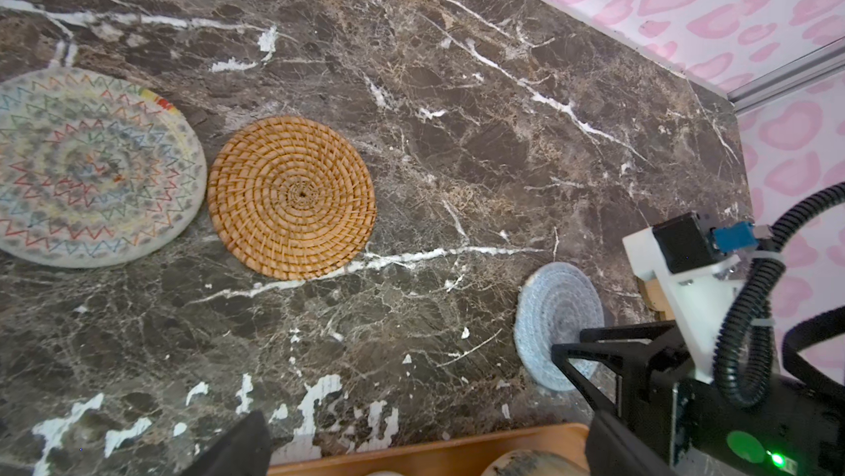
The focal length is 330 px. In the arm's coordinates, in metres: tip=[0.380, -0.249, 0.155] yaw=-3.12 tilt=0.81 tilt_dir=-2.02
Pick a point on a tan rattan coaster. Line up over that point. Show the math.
Tan rattan coaster: at (293, 210)
Going straight down, the gripper lands at: (326, 373)
Offset right in the picture ≈ -0.029 m
Offset up in the picture ≈ 0.099 m
Picture right, in the arm's axes = (cos(yaw), sin(yaw)) = (cos(-3.12), sin(-3.12)) = (-1.000, -0.022)
Picture up, in the arm's axes = (-sin(yaw), cos(yaw)) = (0.022, -1.000)
Move = offset right × picture right + offset up × picture up = -0.029 × (-1.000, -0.022) + 0.099 × (0.022, -1.000) = (0.031, -0.098) m
Goal = tip + move = (0.380, -0.249) + (0.031, -0.098) = (0.411, -0.347) m
Length of the move = √(0.031² + (-0.098)²) = 0.103 m
Lined up already (within 0.02 m)? 0.103 ≥ 0.02, so no
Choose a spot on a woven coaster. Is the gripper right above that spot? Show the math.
Woven coaster: at (85, 161)
Going straight down, the gripper lands at: (326, 373)
Offset right in the picture ≈ -0.137 m
Offset up in the picture ≈ 0.110 m
Picture right, in the arm's axes = (cos(yaw), sin(yaw)) = (cos(-3.12), sin(-3.12)) = (-1.000, -0.022)
Picture up, in the arm's axes = (-sin(yaw), cos(yaw)) = (0.022, -1.000)
Move = offset right × picture right + offset up × picture up = -0.137 × (-1.000, -0.022) + 0.110 × (0.022, -1.000) = (0.139, -0.107) m
Goal = tip + move = (0.380, -0.249) + (0.139, -0.107) = (0.519, -0.356) m
Length of the move = √(0.139² + (-0.107)²) = 0.175 m
Lined up (within 0.02 m)? 0.175 ≥ 0.02, so no
